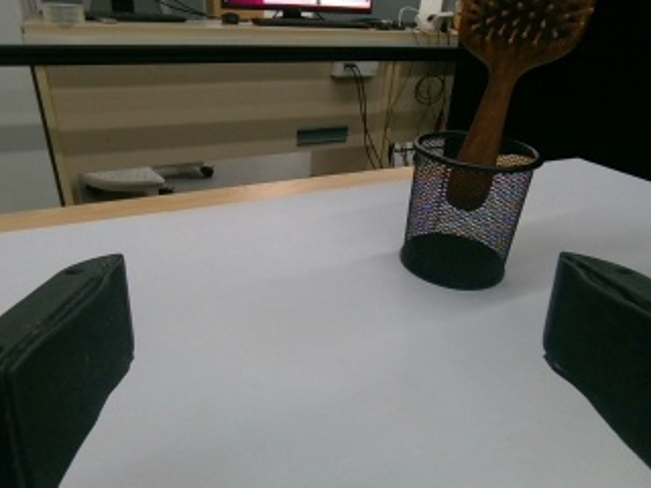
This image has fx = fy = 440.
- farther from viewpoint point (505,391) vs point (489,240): Point (489,240).
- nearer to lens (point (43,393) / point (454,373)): Point (43,393).
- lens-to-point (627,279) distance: 8.1 cm.
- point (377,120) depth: 170.2 cm.
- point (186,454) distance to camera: 19.7 cm.
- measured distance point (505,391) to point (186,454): 17.2 cm.
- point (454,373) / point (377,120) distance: 154.5 cm.
